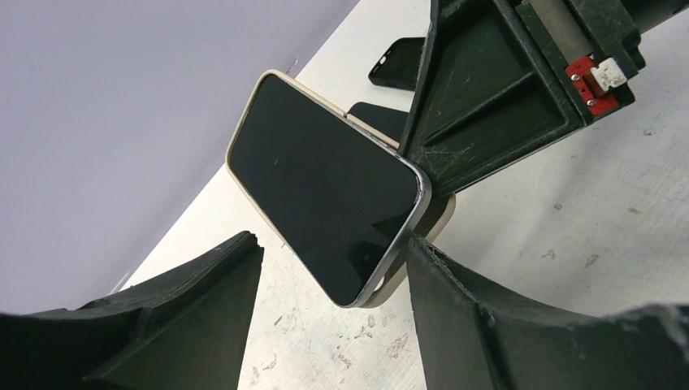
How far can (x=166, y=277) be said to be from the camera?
94mm

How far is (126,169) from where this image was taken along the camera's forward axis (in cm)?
58.4

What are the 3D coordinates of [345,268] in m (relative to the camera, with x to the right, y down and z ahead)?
(0.001, 0.031, 0.158)

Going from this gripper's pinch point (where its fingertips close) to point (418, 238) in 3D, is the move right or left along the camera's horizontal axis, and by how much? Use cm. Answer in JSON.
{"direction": "right", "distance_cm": 3.4}

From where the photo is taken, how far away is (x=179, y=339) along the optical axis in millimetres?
79

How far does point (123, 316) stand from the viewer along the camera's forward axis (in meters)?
0.061

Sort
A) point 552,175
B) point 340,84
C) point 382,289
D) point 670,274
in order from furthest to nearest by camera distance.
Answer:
point 340,84
point 552,175
point 670,274
point 382,289

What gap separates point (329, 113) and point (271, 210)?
0.062 meters

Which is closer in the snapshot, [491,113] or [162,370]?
[162,370]

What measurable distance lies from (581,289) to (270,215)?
0.651 ft

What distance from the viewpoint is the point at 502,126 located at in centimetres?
13.4

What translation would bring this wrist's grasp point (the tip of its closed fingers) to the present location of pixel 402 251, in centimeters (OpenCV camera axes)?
(3.1, 0.5, 0.0)

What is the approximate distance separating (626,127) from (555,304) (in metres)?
0.141

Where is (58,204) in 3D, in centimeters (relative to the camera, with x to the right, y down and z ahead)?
(-45.2, 0.8, 55.1)

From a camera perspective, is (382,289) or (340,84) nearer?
(382,289)

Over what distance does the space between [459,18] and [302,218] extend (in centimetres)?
11.3

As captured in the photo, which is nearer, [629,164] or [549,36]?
[549,36]

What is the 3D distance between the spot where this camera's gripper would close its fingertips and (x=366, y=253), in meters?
0.017

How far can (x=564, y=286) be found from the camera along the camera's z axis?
22.6 centimetres

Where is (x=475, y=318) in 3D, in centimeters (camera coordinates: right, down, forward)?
(2.6, 2.3, 6.7)

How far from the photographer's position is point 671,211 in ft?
0.698

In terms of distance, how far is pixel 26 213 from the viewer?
0.534 m

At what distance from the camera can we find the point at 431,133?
148 mm

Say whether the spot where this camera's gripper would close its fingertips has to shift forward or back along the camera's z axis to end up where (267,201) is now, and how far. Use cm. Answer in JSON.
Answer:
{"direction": "forward", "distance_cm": 5.0}

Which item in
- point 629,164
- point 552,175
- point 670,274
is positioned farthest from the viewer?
point 552,175

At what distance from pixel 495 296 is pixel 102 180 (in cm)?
65.5

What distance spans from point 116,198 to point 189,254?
0.607ft
